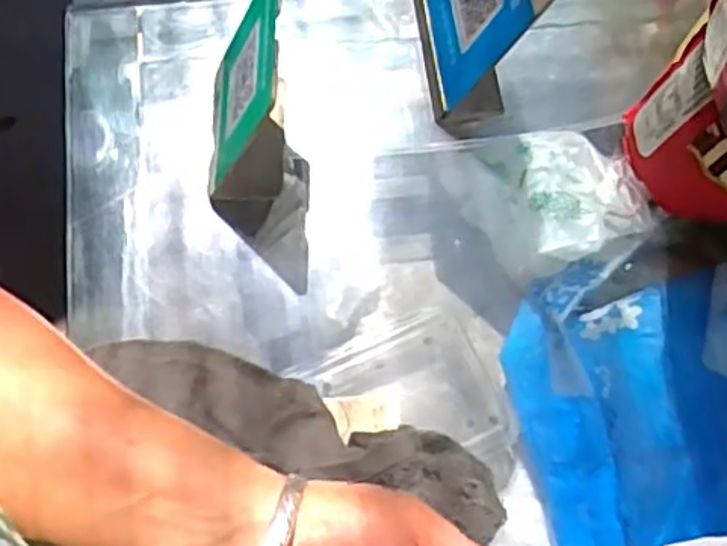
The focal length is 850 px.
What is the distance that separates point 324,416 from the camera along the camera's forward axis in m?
0.577

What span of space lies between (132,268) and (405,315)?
0.234m

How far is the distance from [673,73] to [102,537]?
1.599ft

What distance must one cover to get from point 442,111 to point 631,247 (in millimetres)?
189

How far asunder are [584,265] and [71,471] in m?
0.456

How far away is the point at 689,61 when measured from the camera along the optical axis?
1.892 ft

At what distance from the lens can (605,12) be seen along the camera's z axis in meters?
0.764

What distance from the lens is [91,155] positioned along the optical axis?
65.9 centimetres

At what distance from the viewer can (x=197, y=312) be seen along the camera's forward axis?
0.631 m

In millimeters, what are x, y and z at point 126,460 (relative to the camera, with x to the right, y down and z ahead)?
(-93, 73, 339)

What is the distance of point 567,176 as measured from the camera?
2.172 ft

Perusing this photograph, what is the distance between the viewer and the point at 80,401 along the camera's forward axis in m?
0.350

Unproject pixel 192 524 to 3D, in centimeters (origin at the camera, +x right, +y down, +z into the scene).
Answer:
(-6.6, 9.7, 33.5)

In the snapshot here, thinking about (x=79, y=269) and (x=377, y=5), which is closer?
(x=79, y=269)

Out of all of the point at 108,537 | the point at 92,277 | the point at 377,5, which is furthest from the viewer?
the point at 377,5

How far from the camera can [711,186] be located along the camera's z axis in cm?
60.8

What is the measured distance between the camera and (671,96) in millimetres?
597

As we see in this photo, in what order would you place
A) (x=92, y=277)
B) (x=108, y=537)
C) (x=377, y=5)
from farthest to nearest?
(x=377, y=5), (x=92, y=277), (x=108, y=537)

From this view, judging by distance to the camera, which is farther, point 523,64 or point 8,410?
point 523,64

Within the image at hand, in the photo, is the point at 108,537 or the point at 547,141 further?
the point at 547,141

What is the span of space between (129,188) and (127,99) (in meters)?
0.073

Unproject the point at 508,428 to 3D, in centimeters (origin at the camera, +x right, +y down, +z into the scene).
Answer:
(11.8, 12.6, 69.2)

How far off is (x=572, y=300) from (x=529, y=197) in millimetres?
89
